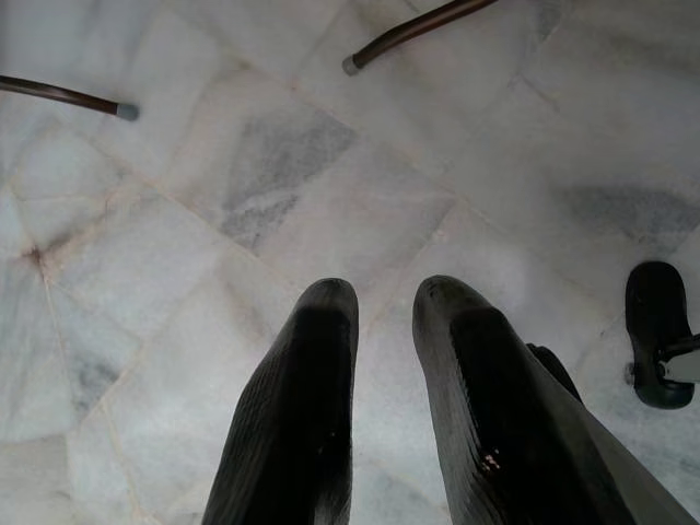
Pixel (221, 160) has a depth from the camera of seven hundred forty millimetres.
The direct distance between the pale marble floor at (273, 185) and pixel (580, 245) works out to four hundred seventy-eight millimetres.
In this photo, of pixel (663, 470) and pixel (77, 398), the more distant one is pixel (77, 398).
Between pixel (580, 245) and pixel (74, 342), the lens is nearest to pixel (580, 245).
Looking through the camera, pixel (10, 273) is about eight hundred ten millimetres away.
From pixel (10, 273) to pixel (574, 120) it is nine hundred ninety-nine millimetres.
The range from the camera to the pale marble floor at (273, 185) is seven hundred twenty-three millimetres.
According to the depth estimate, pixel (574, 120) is six hundred fifty-four millimetres from the camera.
